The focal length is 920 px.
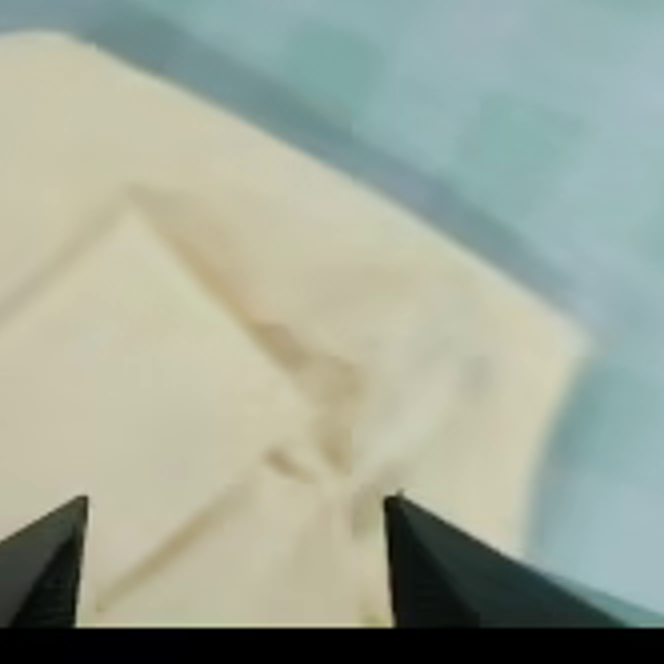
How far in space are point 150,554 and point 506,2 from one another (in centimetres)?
24.9

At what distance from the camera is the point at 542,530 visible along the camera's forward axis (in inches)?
13.83

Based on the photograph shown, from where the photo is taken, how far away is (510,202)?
0.349 m

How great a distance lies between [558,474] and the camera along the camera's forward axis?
0.350m

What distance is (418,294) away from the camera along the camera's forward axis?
0.349m

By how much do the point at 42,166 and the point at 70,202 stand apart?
0.058 ft

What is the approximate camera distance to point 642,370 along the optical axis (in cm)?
34.8

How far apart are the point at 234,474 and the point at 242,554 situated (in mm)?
32

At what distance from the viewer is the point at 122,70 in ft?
1.135

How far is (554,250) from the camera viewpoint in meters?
0.349

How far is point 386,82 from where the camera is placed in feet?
1.152

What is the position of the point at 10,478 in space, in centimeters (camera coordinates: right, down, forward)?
(-12.6, 5.7, 34.7)

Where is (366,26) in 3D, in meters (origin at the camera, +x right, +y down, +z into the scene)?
(0.013, -0.116, 0.353)

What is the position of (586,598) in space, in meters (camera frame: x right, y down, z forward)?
(0.094, 0.099, 0.353)

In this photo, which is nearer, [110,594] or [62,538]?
[62,538]

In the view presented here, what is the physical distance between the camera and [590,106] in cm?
34.9

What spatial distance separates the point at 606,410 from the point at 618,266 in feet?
0.173

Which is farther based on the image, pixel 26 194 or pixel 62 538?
pixel 26 194

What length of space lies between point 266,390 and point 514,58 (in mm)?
154

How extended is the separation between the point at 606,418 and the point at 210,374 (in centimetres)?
14.7
